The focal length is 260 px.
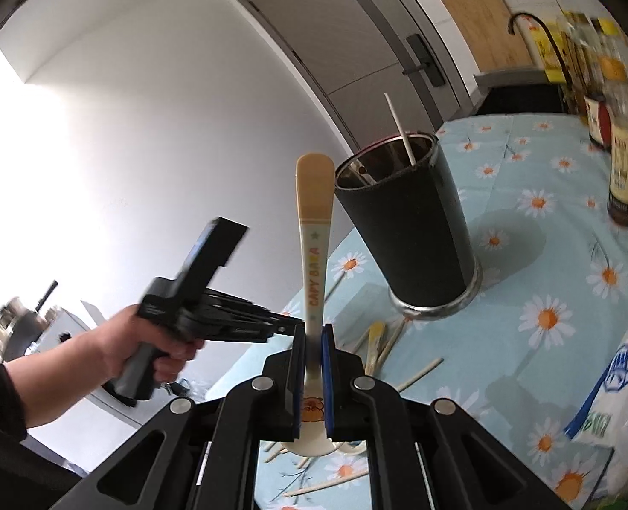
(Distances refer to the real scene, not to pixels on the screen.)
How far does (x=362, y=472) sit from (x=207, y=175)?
1412 mm

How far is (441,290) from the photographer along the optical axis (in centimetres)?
23.7

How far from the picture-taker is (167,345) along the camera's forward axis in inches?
7.72

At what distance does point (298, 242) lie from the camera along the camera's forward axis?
1664 mm

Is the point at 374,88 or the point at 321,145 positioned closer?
the point at 374,88

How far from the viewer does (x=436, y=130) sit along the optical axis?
1.160 meters

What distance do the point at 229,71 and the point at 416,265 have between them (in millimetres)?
1586

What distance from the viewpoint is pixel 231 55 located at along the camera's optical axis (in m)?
1.184

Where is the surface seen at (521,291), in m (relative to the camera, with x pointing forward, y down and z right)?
(0.205, 0.034, 0.214)

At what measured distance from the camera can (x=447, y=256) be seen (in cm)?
21.4

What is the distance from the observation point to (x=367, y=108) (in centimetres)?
135.3

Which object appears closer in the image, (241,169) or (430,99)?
(430,99)

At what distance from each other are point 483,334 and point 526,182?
0.270m

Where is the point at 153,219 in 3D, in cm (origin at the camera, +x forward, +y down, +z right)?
(115.4, -19.3, -81.7)

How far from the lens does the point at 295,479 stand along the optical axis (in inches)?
7.47

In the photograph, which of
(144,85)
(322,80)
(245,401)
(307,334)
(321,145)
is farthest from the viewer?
(321,145)

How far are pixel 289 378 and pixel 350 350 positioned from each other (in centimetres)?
22.2

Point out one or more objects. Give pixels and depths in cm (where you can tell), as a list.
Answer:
- cup (403, 224): 19.7 cm
- spoon (314, 224)
